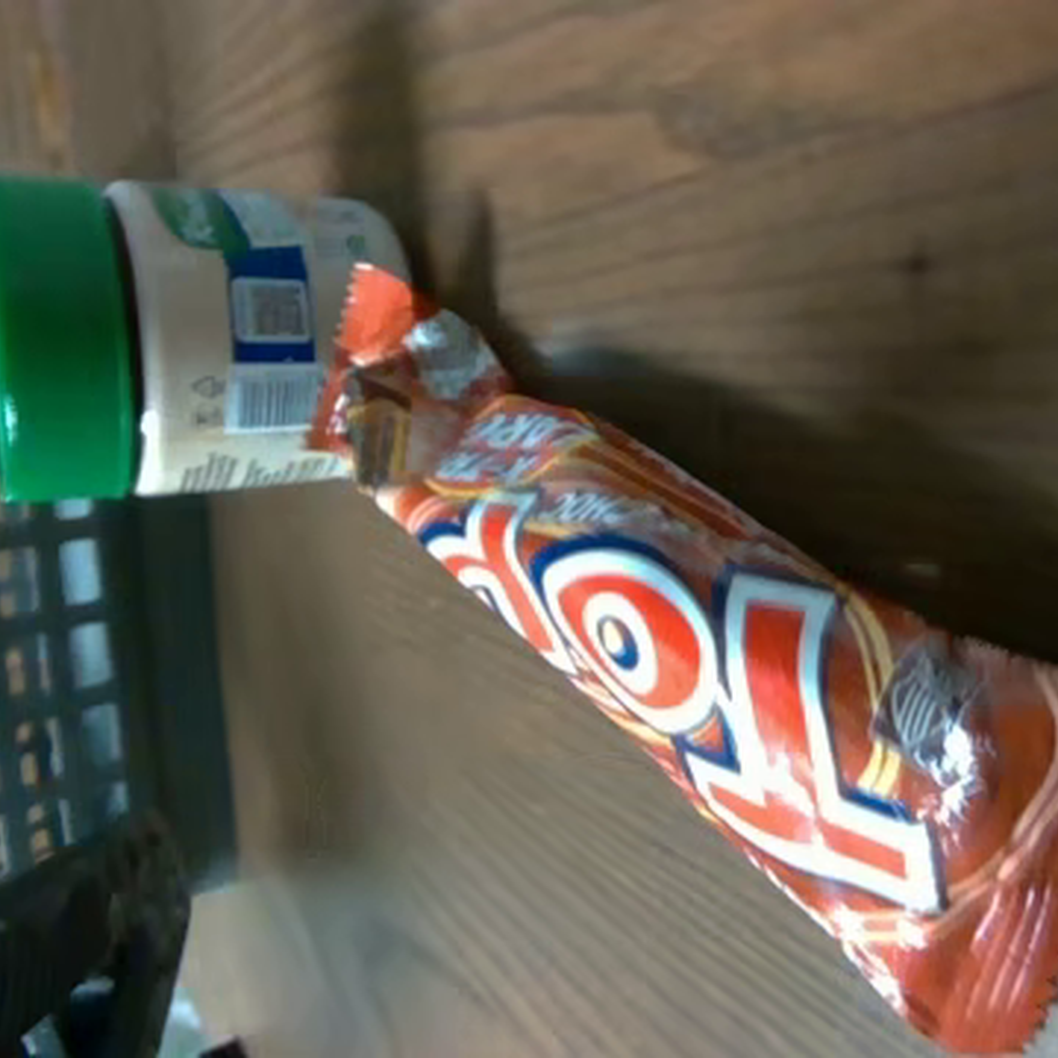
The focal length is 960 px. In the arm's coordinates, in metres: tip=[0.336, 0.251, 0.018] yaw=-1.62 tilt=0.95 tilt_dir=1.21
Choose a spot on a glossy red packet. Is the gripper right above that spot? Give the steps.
Glossy red packet: at (897, 759)
Spot straight below the gripper: (750, 829)
Offset right in the picture: about 0.016 m
Offset up in the picture: about 0.013 m
Picture right, in the arm's axes = (cos(yaw), sin(yaw)) = (cos(-1.62), sin(-1.62)) = (-0.049, -0.999)
Picture up, in the arm's axes = (-sin(yaw), cos(yaw)) = (0.999, -0.049)
Move = offset right * picture right + offset up * picture up = 0.016 * (-0.049, -0.999) + 0.013 * (0.999, -0.049) = (0.012, -0.017) m
New position = tip + move = (0.336, 0.251) + (0.012, -0.017) = (0.348, 0.234) m
Distance to move = sqrt(0.012^2 + (-0.017)^2) = 0.021 m
Lined up (within 0.02 m)? 0.021 >= 0.02, so no
